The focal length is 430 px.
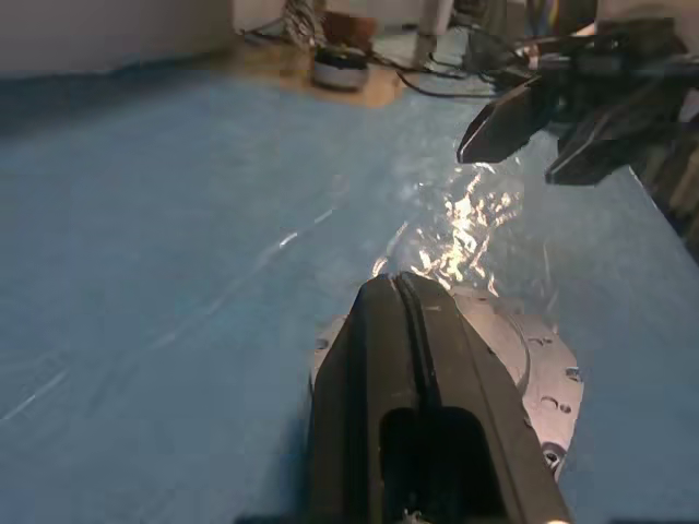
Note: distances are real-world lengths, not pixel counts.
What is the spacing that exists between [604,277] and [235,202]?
0.801 feet

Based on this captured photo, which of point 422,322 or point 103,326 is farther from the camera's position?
point 103,326

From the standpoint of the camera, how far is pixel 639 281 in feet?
0.90

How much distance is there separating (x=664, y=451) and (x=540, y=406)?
0.09 meters

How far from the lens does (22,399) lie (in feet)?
0.51

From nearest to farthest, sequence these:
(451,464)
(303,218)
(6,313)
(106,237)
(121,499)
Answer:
(451,464), (121,499), (6,313), (106,237), (303,218)

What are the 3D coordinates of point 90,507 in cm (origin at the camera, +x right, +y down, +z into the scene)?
(-8.1, 7.5, 12.9)

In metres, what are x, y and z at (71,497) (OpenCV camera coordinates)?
(-0.087, 0.073, 0.131)

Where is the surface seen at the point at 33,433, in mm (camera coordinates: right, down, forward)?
(-110, 59, 145)

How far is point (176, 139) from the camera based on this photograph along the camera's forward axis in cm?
36.5

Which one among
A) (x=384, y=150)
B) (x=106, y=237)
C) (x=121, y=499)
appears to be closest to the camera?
(x=121, y=499)

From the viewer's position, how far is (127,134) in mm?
362

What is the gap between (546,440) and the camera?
0.13 m

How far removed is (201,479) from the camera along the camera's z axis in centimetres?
14.1

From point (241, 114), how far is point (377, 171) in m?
0.17

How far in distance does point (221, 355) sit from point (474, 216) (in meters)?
0.21

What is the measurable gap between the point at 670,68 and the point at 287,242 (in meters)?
0.20

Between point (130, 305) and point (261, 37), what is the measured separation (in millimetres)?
700

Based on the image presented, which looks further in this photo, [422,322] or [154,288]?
[154,288]

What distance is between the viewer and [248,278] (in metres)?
0.23

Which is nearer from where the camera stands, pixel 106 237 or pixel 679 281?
pixel 106 237

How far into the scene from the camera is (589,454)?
6.78 inches

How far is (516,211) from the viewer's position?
331mm
